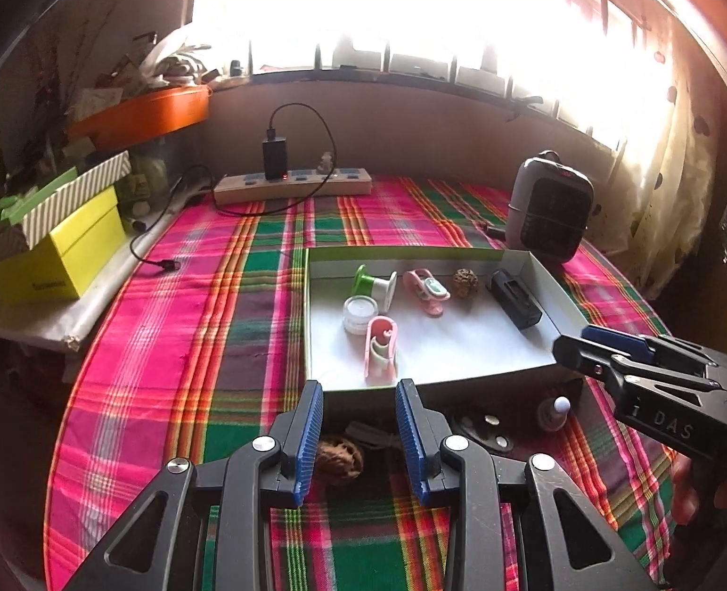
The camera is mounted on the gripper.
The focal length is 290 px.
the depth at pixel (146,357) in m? 0.19
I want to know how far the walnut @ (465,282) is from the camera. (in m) 0.25
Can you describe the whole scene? A table with a bright plaid cloth stands near a sunlit window, with a power strip and a dark rounded device towards the back. A shallow box with a white inside holds small items, including pink and green plastic pieces and a black object. Black gripper jaws with blue pads reach in from the bottom, another gripper is held at the right, and boxes and an orange container sit at the left.
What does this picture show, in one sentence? It shows a gripper's jaws in front of a table where a shallow open box holds a handful of small objects.
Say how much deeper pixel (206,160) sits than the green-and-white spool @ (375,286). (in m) 0.28
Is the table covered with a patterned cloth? Yes, a patterned cloth covers the table.
